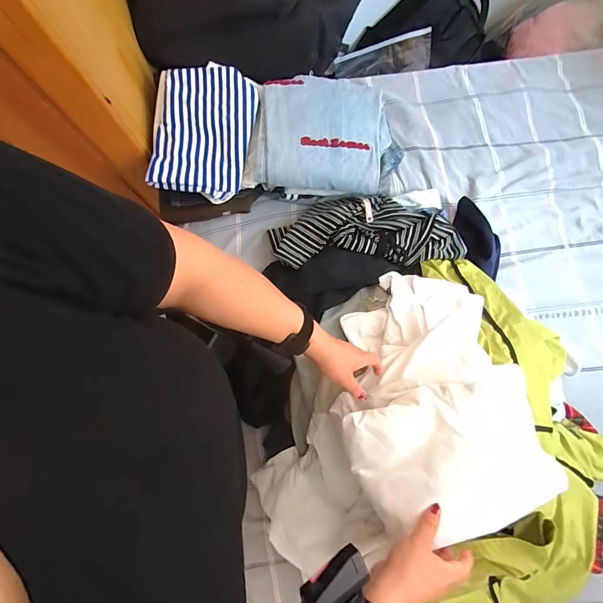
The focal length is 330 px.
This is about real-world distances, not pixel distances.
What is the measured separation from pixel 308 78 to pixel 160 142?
0.367m

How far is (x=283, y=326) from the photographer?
412 mm

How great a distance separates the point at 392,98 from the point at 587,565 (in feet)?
3.557

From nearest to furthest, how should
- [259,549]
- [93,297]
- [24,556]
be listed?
[24,556]
[93,297]
[259,549]

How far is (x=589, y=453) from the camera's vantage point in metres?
0.650

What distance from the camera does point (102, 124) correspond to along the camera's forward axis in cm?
62.8

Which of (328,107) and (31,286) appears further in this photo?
(328,107)

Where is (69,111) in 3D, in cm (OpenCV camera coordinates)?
(-41.1, -33.6, 58.1)

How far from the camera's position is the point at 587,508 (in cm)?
60.6

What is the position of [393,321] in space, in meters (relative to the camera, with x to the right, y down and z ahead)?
(0.168, 0.036, 0.600)

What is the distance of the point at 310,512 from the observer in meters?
0.606

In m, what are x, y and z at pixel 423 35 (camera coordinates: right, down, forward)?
(0.378, -0.823, 1.016)

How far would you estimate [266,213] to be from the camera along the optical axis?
0.835 metres

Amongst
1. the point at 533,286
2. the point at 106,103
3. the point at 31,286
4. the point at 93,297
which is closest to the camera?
the point at 31,286

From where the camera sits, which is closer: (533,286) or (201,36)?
(201,36)

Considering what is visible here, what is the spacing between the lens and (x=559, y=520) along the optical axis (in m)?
0.587

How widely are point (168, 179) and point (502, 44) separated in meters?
1.235

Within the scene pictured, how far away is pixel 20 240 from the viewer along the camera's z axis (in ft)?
0.515

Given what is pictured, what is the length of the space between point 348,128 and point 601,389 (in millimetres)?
833

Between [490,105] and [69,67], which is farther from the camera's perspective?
[490,105]

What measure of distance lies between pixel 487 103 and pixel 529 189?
0.263 meters

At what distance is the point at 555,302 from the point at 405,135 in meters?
0.561

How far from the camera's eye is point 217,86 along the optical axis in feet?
2.287
